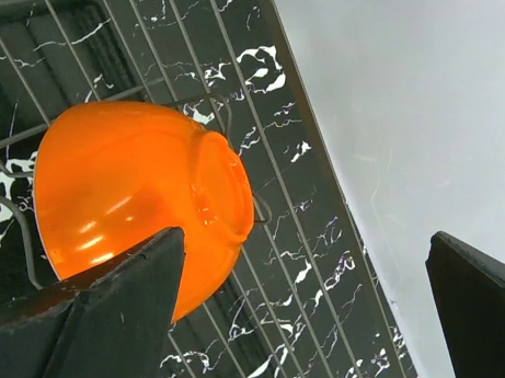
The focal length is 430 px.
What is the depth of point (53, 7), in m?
0.247
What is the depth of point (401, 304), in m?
0.497
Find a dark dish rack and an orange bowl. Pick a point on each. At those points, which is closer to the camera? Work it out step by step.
Dark dish rack: at (50, 20), depth ≈ 24.6 cm
Orange bowl: at (128, 169), depth ≈ 17.7 cm
Comparison: 17.7 < 24.6
Closer to the camera: orange bowl
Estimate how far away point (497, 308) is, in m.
0.094
